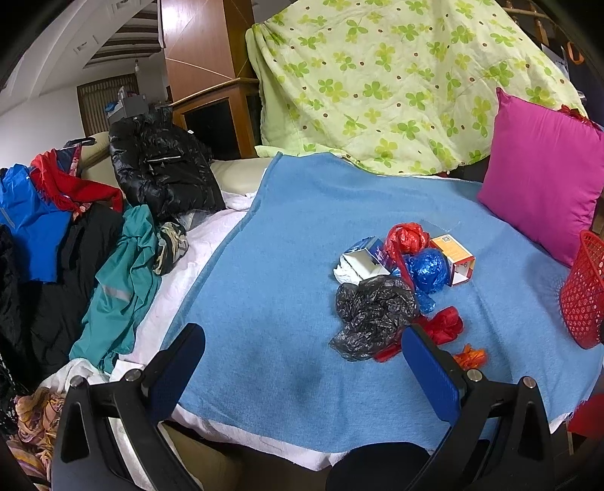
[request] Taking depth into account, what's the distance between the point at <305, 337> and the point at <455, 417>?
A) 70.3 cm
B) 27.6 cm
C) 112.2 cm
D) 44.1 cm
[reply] B
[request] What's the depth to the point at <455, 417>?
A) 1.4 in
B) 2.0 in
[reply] B
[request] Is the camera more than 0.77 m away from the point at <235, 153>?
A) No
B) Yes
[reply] B
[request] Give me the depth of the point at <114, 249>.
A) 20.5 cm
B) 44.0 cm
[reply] B
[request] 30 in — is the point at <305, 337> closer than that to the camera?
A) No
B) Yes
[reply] B
